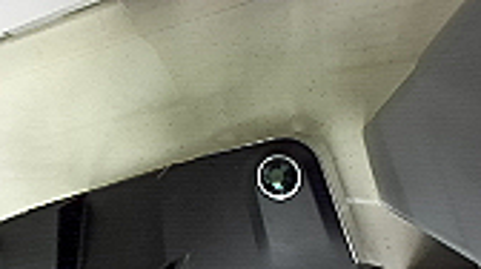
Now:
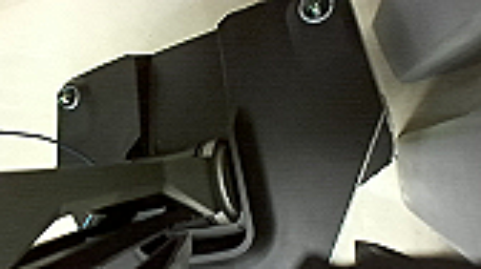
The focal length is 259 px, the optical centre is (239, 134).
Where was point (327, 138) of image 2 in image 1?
out of view
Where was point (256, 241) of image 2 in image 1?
out of view
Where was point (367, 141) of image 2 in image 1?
out of view
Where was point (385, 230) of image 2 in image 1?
out of view
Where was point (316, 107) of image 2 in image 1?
out of view
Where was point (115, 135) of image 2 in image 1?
out of view
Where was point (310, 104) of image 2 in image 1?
out of view
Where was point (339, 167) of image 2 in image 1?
out of view
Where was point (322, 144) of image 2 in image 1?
out of view
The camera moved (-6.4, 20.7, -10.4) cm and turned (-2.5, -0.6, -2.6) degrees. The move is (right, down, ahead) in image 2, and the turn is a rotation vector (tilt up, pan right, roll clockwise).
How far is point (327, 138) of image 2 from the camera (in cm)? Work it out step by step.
Same point in image 1: out of view, so can't triangulate
Depth ≈ 39.3 cm
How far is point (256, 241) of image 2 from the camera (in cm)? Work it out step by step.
Same point in image 1: out of view, so can't triangulate
Depth ≈ 38.8 cm
